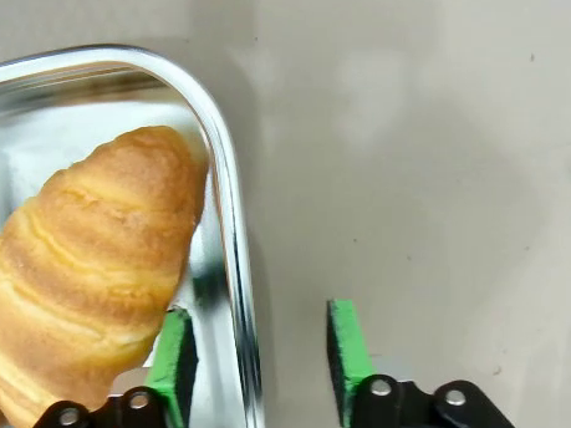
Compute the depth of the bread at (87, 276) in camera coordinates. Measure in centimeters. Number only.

12.3

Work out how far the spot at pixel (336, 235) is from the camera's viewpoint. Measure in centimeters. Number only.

15.6

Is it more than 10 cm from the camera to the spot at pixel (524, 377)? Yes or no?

Yes.

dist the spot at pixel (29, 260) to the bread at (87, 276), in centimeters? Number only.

2.1

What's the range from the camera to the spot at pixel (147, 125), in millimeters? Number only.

148

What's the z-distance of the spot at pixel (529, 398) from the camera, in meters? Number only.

0.173

